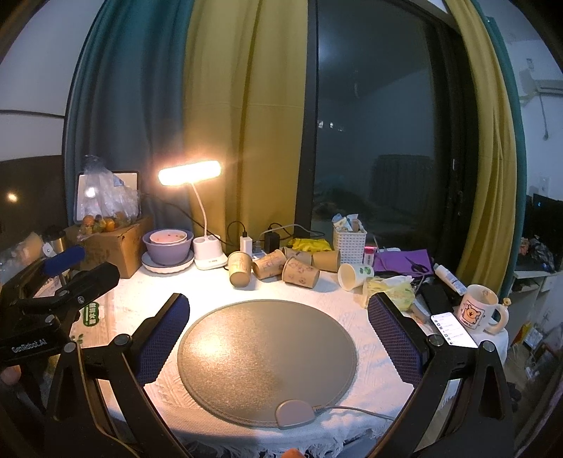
Operator: Give the 3D coordinates of the white paper cup relative to the camera origin, in millimetres, with the axis convention x forward, y left, z up.
Robot: 516, -191, -114
Operator: where is the lit desk lamp relative to the camera? answer as x, y, z in millimetres, using x forward, y left, z up.
Robot: 477, 210, 137
